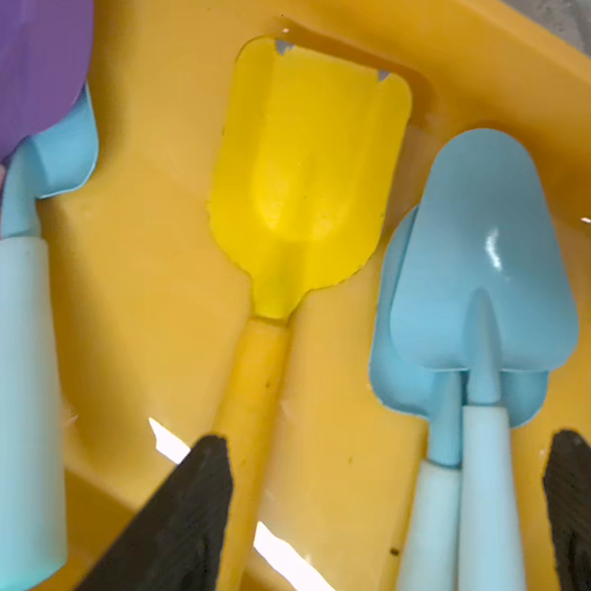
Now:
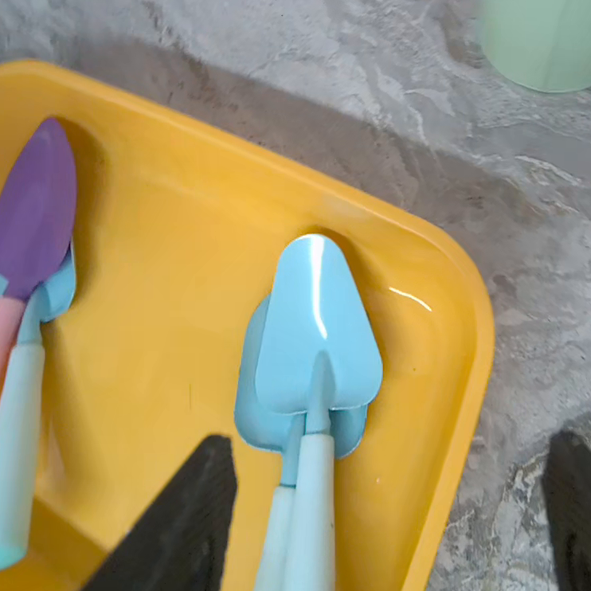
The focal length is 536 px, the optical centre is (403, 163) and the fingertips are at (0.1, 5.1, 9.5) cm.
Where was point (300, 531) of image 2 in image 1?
[485, 529]
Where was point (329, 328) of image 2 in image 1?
[507, 263]
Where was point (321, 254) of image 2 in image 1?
[504, 159]
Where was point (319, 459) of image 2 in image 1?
[500, 439]
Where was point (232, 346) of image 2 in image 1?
[346, 261]
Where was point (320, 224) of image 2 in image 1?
[500, 116]
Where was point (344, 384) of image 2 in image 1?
[517, 338]
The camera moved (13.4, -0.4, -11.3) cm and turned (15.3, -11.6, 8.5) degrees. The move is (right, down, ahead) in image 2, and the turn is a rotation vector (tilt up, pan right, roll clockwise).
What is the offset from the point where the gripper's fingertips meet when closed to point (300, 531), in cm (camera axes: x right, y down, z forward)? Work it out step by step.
Match in image 1: (485, 529)
Lens distortion: small
Corrected for the turn = (485, 529) rotated by (-15.3, 11.6, -8.5) degrees = (731, 804)
Shift in x = 731 − 300 = 431 px
Pixels from centre = 731 − 403 = 328 px
Depth = (focal length × move right − pixels from centre × move ahead) ÷ shift = (536 × 13.4 − 328 × (-11.3)) ÷ 431 = (7182.4 − (-3706.4)) ÷ 431 = 10888.8 ÷ 431 = 25.3 cm
Right of the camera ≈ -4.8 cm
Down from the camera ≈ 16.2 cm
Offset = (right, down, depth) − fingertips = (-4.8, 16.2, 25.3) − (0.1, 5.1, 9.5) = (-4.9, 11.1, 15.8) cm
Between the fingers? no
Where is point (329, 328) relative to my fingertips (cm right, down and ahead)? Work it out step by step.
Match in image 1: (507, 263)
Lens distortion: small
Corrected for the turn = (507, 263) rotated by (-15.3, 11.6, -8.5) degrees = (670, 407)
Shift in x = 670 − 329 = 341 px
Pixels from centre = 670 − 403 = 267 px
Depth = (focal length × move right − pixels from centre × move ahead) ÷ shift = (536 × 13.4 − 267 × (-11.3)) ÷ 341 = (7182.4 − (-3017.1)) ÷ 341 = 10199.5 ÷ 341 = 29.9 cm
Right of the camera ≈ -4.1 cm
Down from the camera ≈ 8.6 cm
Offset = (right, down, depth) − fingertips = (-4.1, 8.6, 29.9) − (0.1, 5.1, 9.5) = (-4.2, 3.5, 20.4) cm
Between the fingers? no
